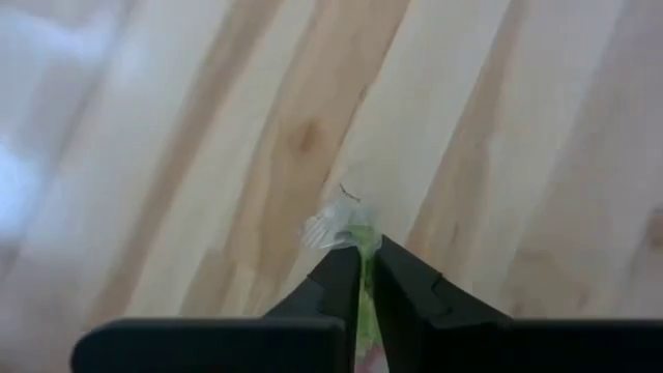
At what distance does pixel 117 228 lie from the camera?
0.562 feet

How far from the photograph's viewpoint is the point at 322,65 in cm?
16.2

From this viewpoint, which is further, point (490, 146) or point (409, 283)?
point (490, 146)

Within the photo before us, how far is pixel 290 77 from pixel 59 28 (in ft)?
0.436

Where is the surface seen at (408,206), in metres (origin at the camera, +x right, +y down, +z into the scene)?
(0.034, 0.008, 0.155)

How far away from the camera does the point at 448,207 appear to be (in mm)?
153

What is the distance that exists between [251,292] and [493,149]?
132 mm

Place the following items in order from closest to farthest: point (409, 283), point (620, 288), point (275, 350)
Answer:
point (275, 350), point (409, 283), point (620, 288)

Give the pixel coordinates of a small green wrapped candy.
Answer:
(344,228)

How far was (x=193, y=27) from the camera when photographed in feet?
0.562

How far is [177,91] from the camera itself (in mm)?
171

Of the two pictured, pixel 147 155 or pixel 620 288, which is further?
pixel 147 155

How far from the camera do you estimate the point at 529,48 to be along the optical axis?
151mm

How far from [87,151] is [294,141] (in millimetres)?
112

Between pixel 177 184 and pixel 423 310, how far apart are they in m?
0.146

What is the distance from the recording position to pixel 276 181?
163 millimetres

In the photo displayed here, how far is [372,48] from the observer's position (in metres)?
0.160

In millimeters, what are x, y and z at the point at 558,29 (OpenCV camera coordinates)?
(102, -73, 150)
